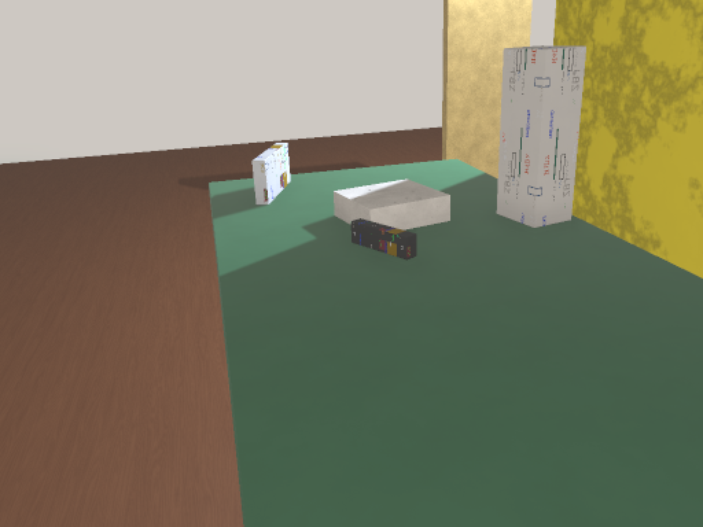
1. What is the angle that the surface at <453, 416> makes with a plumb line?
about 90°
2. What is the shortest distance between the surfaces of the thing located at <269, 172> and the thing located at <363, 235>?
about 27.1 cm
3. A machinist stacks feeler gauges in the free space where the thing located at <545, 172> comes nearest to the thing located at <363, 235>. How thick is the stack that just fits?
about 21.4 cm
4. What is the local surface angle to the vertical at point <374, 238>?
about 0°
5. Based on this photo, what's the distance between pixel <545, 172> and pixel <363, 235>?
about 28.8 cm
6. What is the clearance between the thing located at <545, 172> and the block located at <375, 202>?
about 8.4 cm
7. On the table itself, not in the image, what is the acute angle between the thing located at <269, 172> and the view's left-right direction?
about 82°
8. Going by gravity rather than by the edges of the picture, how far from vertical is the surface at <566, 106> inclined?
about 0°
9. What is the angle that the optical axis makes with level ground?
about 21°
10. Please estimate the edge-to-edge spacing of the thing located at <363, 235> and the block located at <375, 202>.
about 1.9 cm
